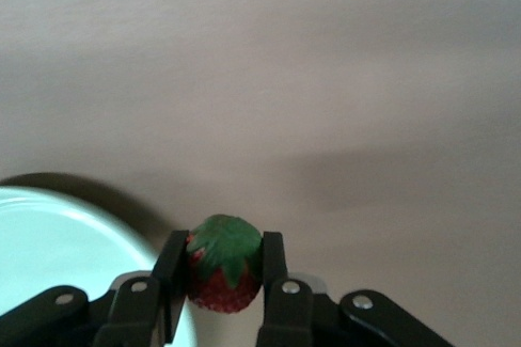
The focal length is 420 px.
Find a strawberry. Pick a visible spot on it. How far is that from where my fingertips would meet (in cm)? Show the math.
Where the fingertips would meet: at (225, 271), depth ~ 16.4 cm
Strawberry: at (224, 246), depth ~ 14.1 cm
Forward = object depth - fingertip depth = 14.1 - 16.4 = -2.3 cm
Right of the fingertips ~ 0.1 cm
Down from the fingertips ~ -1.7 cm
Distance = sqrt(forward**2 + right**2 + down**2) = sqrt((-2.3)**2 + 0.1**2 + (-1.7)**2) = 2.9 cm
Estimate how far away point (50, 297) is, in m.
0.11
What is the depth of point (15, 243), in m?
0.26
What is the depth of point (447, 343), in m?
0.10
